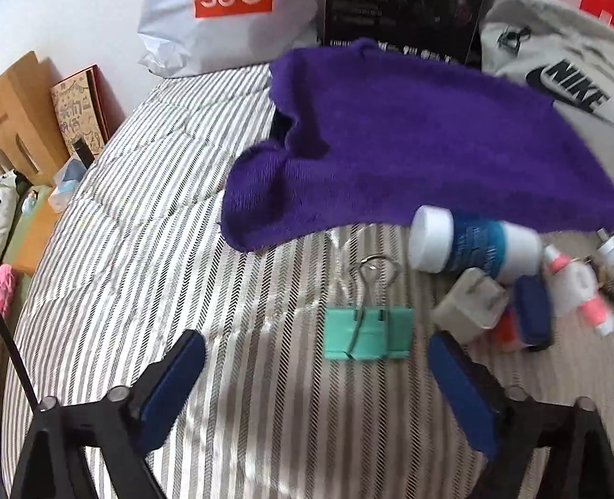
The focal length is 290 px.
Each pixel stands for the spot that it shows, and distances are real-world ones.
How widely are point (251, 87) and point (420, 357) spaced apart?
30.5 centimetres

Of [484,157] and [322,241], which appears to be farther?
[484,157]

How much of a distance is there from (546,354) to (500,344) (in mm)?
41

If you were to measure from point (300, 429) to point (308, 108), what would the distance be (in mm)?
239

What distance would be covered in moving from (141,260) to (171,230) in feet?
0.10

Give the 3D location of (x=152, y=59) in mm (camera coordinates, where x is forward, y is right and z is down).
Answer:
(286, -212, -257)

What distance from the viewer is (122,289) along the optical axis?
155 mm

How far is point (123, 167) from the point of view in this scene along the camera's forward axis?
0.22 metres

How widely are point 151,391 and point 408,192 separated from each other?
153 mm

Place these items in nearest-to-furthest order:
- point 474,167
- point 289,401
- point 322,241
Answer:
point 289,401, point 322,241, point 474,167

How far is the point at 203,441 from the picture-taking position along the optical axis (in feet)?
0.36

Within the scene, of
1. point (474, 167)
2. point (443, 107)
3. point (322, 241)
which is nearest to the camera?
point (322, 241)

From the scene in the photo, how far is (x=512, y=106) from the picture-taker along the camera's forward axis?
0.851 ft

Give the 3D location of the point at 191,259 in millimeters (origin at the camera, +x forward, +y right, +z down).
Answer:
(164, -70, 6)

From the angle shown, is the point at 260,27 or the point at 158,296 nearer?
the point at 158,296

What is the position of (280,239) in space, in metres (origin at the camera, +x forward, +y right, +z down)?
(0.168, -0.015, -0.006)

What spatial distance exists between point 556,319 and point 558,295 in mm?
18

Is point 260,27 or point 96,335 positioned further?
point 260,27

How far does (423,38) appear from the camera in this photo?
0.29 metres

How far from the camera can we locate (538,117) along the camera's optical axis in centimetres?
24.6

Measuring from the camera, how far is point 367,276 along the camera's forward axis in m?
0.16

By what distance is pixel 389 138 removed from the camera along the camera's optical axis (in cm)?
21.5

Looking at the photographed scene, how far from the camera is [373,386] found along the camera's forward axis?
12.4 cm
